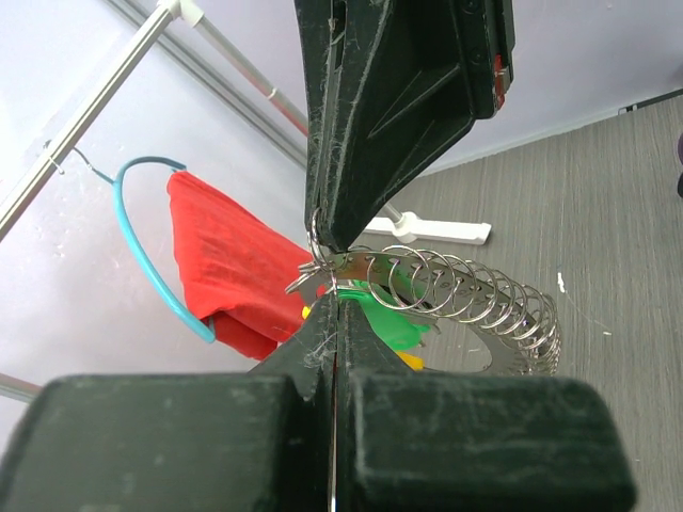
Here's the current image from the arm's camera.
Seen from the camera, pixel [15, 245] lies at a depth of 608 millimetres.
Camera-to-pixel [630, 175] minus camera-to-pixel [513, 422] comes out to 533 millimetres.
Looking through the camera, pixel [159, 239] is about 759 millimetres away.
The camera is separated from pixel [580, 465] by 30 millimetres.
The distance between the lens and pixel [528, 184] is 676 millimetres.
